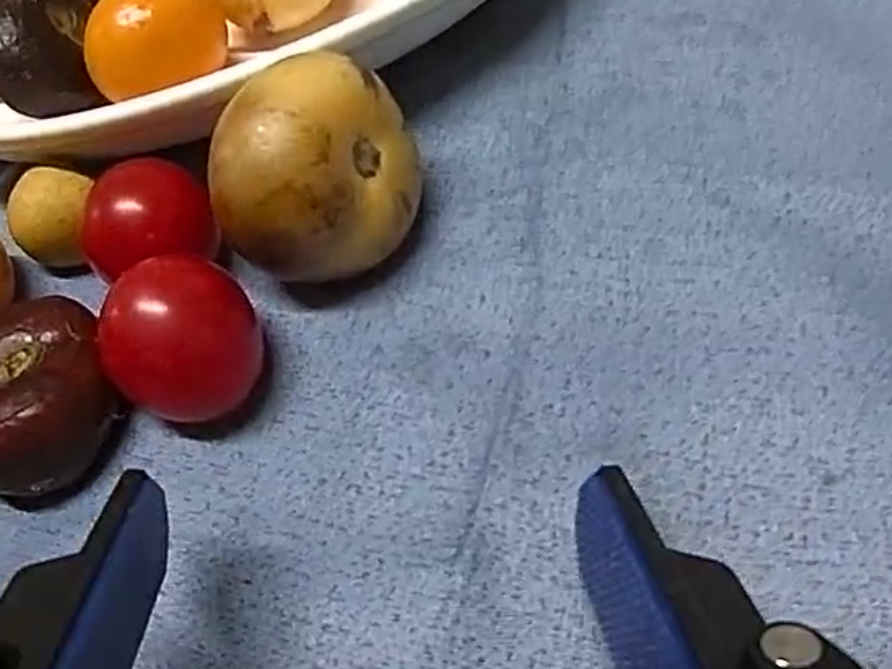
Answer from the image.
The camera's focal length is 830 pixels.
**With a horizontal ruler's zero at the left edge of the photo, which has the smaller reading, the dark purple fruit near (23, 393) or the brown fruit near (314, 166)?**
the dark purple fruit

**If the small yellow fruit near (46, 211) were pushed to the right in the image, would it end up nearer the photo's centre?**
yes

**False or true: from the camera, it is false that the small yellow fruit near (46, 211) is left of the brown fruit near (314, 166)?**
false

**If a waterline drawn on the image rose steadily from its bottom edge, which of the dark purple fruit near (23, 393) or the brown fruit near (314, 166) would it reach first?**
the dark purple fruit

